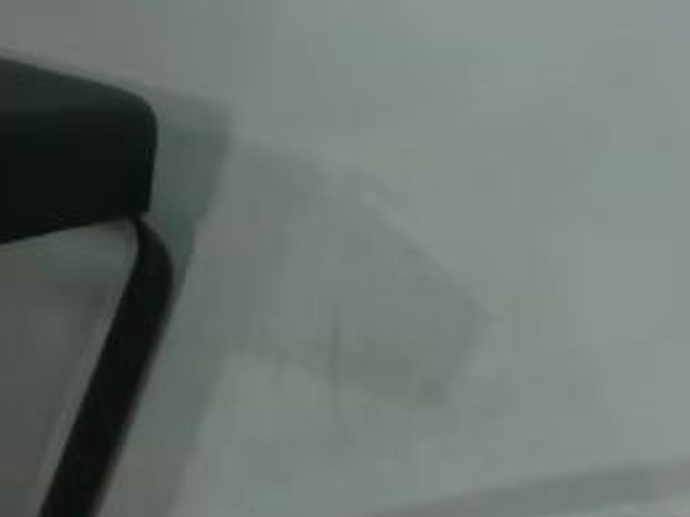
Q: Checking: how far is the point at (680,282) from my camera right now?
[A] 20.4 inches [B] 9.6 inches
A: B
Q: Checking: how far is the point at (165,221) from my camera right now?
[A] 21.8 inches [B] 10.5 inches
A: B
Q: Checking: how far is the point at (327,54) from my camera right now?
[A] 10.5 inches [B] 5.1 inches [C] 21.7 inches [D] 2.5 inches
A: A
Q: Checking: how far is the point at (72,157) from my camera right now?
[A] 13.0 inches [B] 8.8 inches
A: B
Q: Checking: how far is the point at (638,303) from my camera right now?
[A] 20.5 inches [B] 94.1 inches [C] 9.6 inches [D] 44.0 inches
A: C
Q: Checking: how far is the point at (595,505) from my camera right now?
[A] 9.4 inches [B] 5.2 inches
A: A
